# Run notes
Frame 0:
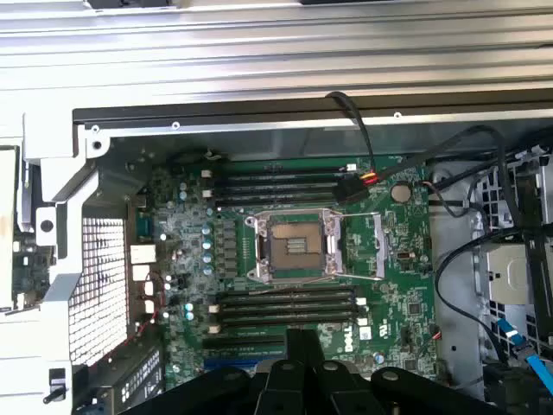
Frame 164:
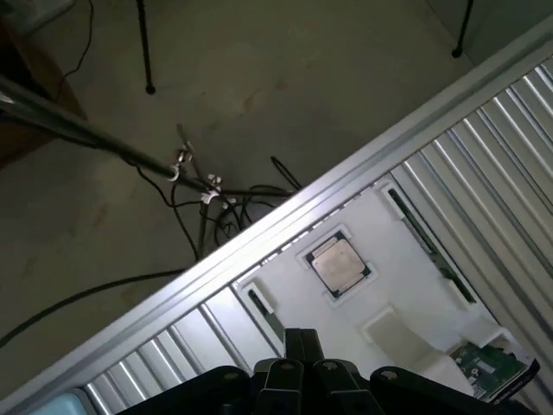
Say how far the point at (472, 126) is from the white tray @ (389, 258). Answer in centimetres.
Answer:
Just about 16.9cm.
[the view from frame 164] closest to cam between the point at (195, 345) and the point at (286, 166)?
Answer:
The point at (195, 345) is in front.
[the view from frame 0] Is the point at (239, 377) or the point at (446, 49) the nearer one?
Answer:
Pretty sure it's the point at (239, 377).
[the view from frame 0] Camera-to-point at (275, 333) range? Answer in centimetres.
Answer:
The camera is 35.6cm from the point at (275, 333).
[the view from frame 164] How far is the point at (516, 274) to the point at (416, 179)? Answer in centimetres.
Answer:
That's roughly 14.2cm.
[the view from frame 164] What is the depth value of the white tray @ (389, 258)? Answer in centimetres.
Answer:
34.4cm from the camera.
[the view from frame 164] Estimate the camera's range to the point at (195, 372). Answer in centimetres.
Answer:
Looks like 34.9cm.
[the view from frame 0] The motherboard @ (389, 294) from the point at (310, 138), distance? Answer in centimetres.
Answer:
It's about 18.8cm.
